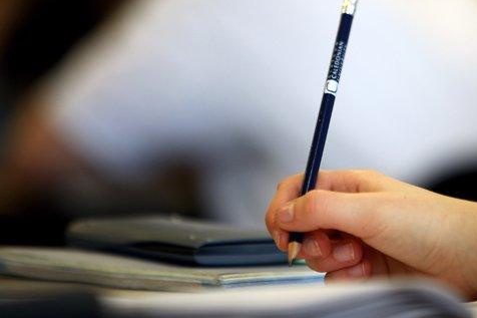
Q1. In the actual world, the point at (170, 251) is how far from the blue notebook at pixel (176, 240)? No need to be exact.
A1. roughly 1 centimetre

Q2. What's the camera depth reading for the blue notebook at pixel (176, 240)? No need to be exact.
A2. roughly 106 centimetres

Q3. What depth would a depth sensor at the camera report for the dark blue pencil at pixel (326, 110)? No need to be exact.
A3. roughly 97 centimetres

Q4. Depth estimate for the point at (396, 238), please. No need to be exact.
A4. roughly 93 centimetres

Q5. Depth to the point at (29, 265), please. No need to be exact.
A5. roughly 103 centimetres

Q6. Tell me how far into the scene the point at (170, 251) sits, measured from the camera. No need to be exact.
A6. roughly 106 centimetres

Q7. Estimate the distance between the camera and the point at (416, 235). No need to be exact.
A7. roughly 93 centimetres

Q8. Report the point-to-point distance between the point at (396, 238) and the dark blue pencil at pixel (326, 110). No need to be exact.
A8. roughly 10 centimetres

